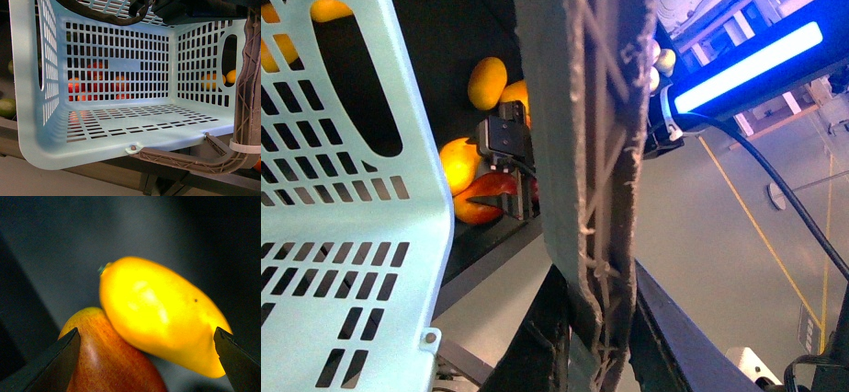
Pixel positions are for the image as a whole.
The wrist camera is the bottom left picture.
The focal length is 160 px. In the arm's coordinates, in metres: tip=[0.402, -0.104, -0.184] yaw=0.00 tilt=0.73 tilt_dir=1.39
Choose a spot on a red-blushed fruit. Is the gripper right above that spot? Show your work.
Red-blushed fruit: pixel (106, 359)
Where the gripper would land: (143, 332)
Offset right in the image: about -0.022 m
Offset up in the image: about -0.016 m
Image right, in the arm's axes = (cos(yaw), sin(yaw)) = (cos(0.00), sin(0.00)) = (1.000, 0.000)
Image up, in the arm's axes = (-sin(yaw), cos(yaw)) = (0.000, 1.000)
Move = offset right * image right + offset up * image up = -0.022 * (1.000, 0.000) + (-0.016) * (0.000, 1.000) = (-0.022, -0.016) m
Goal = tip + move = (0.402, -0.104) + (-0.022, -0.016) = (0.380, -0.120) m
Length of the move = sqrt((-0.022)^2 + (-0.016)^2) = 0.027 m
Lined up (within 0.02 m)? 0.027 >= 0.02, so no
